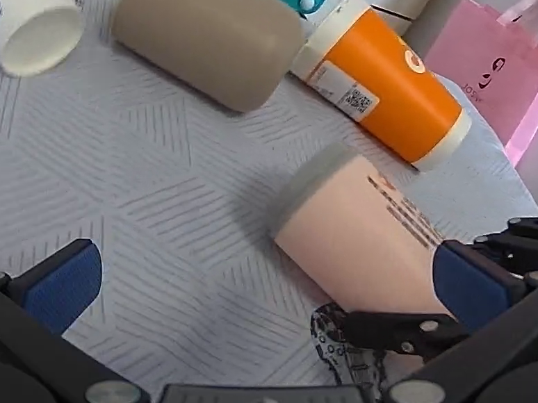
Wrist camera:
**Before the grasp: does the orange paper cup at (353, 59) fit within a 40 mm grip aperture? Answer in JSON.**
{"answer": false}

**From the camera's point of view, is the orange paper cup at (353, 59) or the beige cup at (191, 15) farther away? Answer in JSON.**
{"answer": "orange paper cup"}

